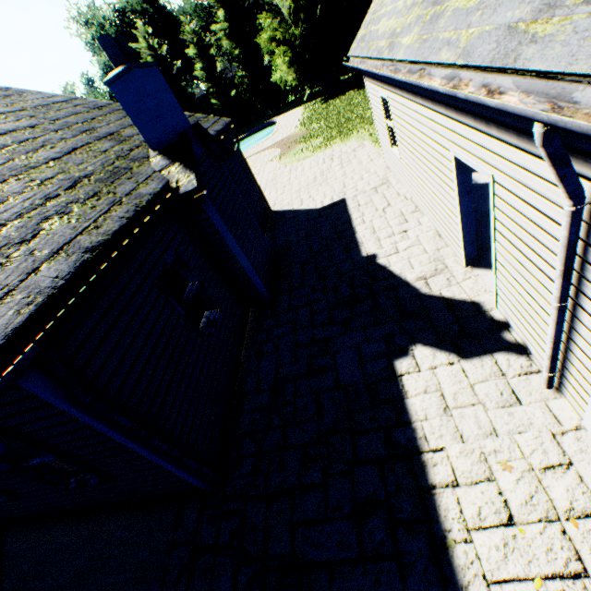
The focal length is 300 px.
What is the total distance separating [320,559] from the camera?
3348 millimetres

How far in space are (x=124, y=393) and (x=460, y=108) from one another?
541cm

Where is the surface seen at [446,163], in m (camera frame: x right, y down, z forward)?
(2.43, -2.12, 4.77)

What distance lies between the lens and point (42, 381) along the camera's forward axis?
9.19 feet

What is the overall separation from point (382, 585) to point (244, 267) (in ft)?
18.5

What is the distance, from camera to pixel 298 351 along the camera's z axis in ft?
19.1

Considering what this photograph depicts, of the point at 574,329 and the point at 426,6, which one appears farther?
the point at 426,6

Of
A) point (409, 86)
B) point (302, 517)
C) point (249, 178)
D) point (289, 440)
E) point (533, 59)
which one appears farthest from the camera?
point (249, 178)

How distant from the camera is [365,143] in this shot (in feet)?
44.4

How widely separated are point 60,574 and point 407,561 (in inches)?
205

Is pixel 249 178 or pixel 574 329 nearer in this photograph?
pixel 574 329

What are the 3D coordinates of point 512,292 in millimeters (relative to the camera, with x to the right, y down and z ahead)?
(2893, -43, 3947)

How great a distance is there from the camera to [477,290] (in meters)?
5.11

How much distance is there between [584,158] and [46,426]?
5476 millimetres

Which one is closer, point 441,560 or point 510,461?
point 441,560

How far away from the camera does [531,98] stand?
2057 millimetres

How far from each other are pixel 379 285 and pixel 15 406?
5.80 m

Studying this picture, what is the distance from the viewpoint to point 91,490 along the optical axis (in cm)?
455

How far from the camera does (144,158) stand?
5.95 meters

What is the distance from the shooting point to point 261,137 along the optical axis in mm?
33812

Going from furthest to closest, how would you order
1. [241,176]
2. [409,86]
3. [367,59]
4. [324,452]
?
[241,176] > [367,59] > [409,86] > [324,452]

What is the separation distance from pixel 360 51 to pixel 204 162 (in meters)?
5.30

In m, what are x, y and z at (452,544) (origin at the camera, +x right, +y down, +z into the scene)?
(1.59, 2.52, 2.99)
